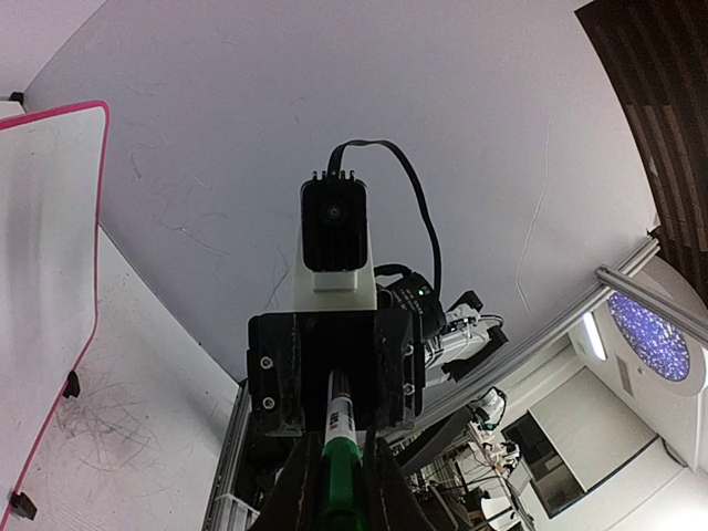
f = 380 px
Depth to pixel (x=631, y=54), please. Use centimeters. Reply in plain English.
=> The distance from the camera to pixel (x=631, y=54) is 156.8 cm.
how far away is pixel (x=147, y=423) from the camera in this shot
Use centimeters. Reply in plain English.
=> Pixel (x=147, y=423) appears at a camera distance of 41.8 cm.
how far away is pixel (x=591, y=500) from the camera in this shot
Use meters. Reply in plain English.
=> Pixel (x=591, y=500) is at a depth of 3.087 m.
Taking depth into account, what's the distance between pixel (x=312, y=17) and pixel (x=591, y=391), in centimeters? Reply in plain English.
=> The distance of pixel (x=312, y=17) from pixel (x=591, y=391) is about 550.3 cm.
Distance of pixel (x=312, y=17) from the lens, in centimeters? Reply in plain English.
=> In camera coordinates, pixel (x=312, y=17) has a depth of 53.5 cm.
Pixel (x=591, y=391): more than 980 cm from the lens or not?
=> no
